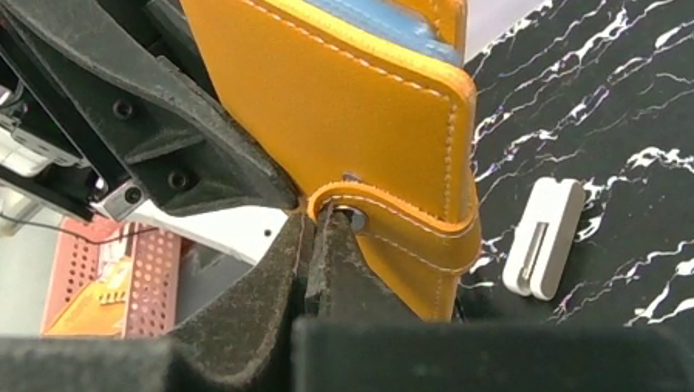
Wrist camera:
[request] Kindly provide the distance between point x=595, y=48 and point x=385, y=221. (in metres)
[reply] 0.572
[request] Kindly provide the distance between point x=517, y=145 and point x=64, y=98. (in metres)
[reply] 0.511
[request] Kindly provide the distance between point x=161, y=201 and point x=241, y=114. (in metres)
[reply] 0.071
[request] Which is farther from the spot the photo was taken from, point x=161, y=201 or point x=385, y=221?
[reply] point x=161, y=201
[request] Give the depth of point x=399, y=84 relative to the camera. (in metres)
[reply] 0.123
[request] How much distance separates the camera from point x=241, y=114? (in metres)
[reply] 0.167
